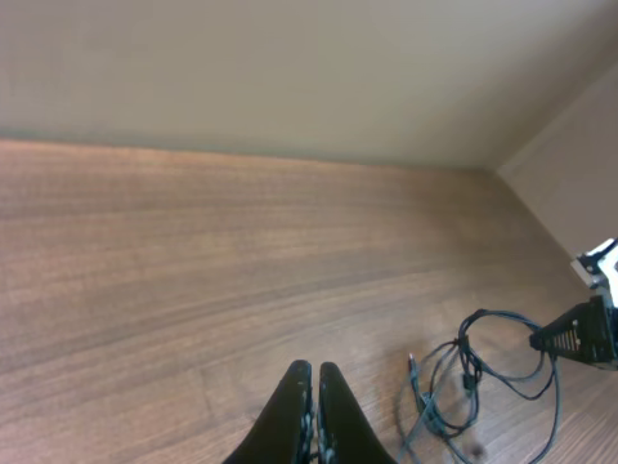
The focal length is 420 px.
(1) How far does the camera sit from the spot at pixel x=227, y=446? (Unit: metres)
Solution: 0.344 metres, roughly.
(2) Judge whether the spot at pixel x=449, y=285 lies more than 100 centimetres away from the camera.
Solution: nope
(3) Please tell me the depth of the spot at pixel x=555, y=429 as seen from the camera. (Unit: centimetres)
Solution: The spot at pixel x=555, y=429 sits about 55.5 centimetres away.
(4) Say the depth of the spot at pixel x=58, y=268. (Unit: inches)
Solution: The camera is 14.6 inches from the spot at pixel x=58, y=268.
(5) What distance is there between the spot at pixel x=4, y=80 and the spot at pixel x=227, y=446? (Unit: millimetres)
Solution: My estimate is 389 millimetres.
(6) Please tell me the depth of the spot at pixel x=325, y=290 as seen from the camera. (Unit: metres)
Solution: Around 0.512 metres.
